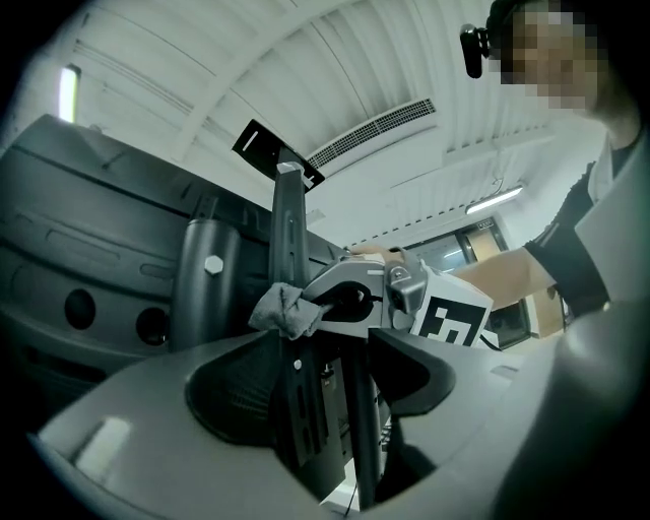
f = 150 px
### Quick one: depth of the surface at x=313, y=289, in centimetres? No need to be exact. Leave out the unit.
14

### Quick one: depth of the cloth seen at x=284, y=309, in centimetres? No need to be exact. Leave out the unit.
13

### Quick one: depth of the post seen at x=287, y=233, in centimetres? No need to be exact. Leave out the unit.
23

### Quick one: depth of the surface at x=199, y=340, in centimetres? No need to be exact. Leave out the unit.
8

